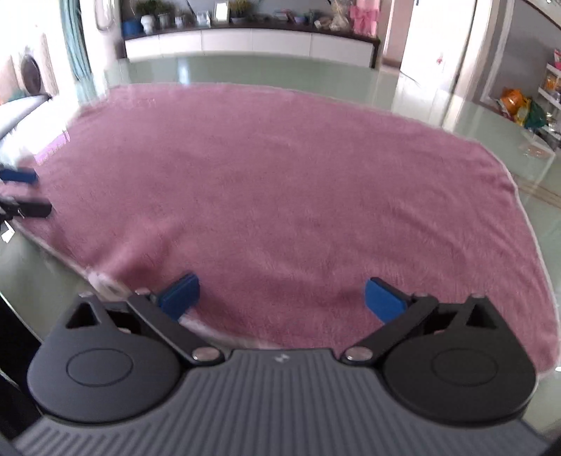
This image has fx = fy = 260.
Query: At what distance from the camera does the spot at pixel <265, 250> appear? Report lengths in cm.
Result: 17 centimetres
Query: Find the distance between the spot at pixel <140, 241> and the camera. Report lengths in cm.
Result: 17 centimetres
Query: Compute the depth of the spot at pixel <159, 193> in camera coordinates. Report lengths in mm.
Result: 207 millimetres
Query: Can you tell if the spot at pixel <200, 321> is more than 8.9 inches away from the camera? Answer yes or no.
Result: no
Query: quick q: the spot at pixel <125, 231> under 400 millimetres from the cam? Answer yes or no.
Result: yes
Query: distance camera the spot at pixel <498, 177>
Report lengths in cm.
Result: 25 centimetres
